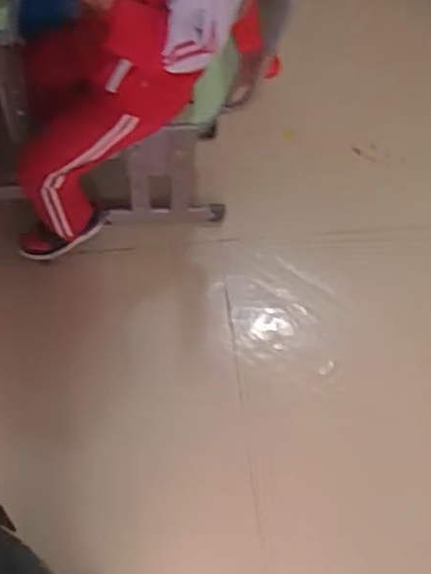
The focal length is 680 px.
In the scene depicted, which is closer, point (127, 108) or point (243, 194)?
point (127, 108)

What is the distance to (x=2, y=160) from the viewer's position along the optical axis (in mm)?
1454

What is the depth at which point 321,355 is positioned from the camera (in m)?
1.69

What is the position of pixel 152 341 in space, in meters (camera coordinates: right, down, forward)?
(-0.162, 0.138, 1.751)

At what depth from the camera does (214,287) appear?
1.76 meters

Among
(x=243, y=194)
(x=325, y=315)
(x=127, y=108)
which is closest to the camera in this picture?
(x=127, y=108)

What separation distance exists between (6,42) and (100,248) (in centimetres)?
72.8

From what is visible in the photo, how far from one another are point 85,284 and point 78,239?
159 mm

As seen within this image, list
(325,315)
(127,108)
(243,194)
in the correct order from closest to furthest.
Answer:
1. (127,108)
2. (325,315)
3. (243,194)

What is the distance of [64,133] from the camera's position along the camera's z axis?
1383 mm

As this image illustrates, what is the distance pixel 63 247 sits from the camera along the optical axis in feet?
5.35

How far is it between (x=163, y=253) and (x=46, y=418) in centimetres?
51.7

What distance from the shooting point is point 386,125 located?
2322mm

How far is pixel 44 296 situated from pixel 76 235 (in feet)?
0.75

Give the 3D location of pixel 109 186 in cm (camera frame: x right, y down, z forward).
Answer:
(-26.8, -25.5, 170.8)

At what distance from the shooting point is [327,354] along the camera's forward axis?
66.27 inches

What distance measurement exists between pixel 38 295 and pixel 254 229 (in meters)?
0.60

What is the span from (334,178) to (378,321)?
48.8 centimetres

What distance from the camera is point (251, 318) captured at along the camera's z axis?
1737mm

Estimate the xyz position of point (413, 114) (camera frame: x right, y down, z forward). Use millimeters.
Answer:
(682, -597, 2358)

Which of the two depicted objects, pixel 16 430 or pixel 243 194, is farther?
pixel 243 194

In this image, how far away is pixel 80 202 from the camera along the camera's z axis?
5.270 feet
